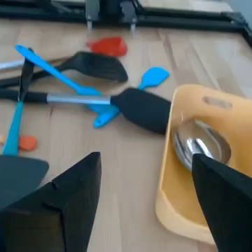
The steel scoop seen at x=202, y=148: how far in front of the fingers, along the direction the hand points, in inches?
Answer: 7.7
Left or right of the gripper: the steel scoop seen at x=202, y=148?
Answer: right
